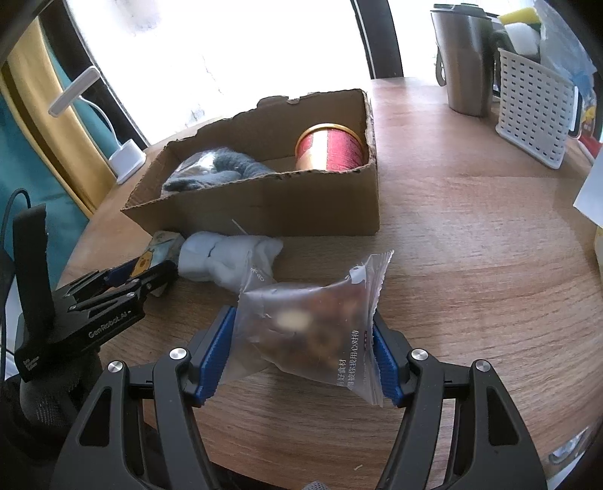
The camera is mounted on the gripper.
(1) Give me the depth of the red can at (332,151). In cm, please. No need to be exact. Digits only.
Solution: 15
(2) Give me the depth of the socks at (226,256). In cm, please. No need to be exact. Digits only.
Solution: 16
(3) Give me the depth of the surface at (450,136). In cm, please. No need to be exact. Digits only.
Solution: 21
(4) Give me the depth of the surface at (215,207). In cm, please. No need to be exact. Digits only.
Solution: 17
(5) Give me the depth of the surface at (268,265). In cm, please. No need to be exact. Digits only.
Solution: 16
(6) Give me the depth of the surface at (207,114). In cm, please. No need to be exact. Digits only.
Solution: 56
